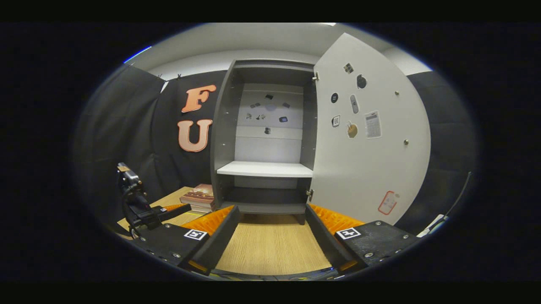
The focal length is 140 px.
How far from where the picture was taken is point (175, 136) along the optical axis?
80.3 cm

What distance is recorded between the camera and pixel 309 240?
44.2 centimetres

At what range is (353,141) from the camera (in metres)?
0.257

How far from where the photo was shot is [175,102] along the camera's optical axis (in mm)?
767

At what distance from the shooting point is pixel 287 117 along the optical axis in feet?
2.671

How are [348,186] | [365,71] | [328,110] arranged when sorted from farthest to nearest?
[328,110] → [348,186] → [365,71]

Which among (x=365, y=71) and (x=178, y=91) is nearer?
(x=365, y=71)

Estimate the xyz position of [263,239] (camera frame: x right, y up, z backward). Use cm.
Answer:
(-3.1, -39.6, -45.7)

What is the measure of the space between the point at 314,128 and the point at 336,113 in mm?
248

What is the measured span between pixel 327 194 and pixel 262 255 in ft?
1.134

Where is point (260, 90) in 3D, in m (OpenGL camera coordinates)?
(-0.072, 0.474, -0.776)

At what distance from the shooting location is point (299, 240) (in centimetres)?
45.1

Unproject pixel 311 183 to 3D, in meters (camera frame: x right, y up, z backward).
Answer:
(0.164, -0.131, -0.524)

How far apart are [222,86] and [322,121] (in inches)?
16.08

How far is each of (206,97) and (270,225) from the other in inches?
40.50

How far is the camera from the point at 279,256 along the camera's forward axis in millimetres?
352

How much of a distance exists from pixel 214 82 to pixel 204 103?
0.715 feet

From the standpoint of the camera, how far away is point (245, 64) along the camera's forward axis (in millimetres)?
483

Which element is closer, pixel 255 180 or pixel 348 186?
pixel 348 186

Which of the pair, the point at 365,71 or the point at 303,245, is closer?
the point at 365,71

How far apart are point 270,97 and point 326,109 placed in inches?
19.67

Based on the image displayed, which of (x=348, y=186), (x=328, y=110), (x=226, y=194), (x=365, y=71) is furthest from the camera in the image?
(x=226, y=194)

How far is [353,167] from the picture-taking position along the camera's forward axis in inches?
10.10
